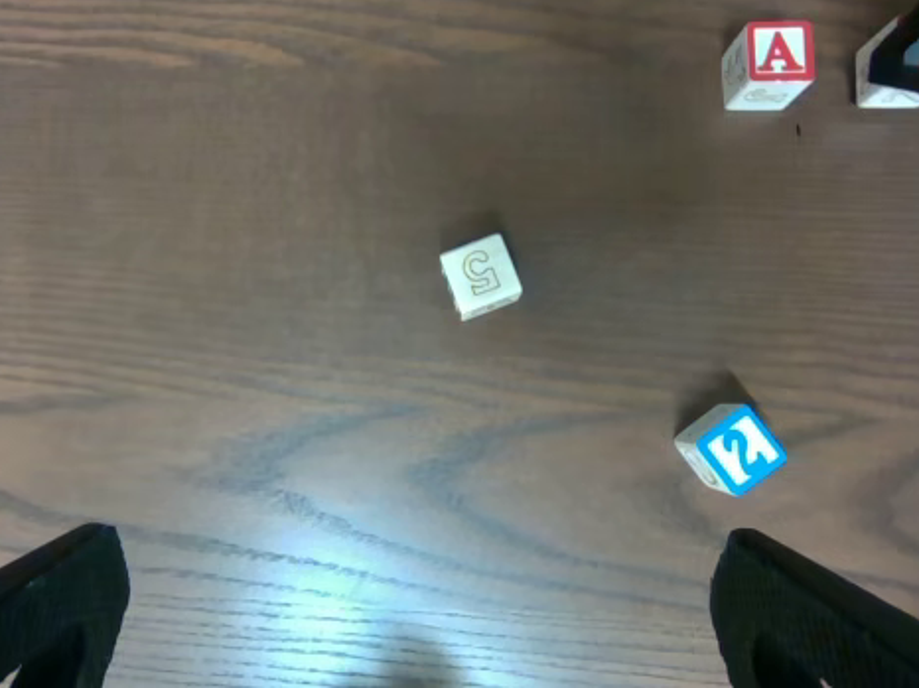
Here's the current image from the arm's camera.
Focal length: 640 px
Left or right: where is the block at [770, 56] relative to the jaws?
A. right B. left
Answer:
A
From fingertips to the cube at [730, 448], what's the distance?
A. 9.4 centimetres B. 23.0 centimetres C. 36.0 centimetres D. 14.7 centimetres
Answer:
B
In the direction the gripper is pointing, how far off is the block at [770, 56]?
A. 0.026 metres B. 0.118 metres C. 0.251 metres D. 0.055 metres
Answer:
C
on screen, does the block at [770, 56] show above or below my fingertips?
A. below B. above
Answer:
B
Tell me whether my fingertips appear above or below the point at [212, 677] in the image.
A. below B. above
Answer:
B
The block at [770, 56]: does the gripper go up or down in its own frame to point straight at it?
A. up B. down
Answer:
A
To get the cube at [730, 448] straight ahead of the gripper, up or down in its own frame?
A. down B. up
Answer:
A
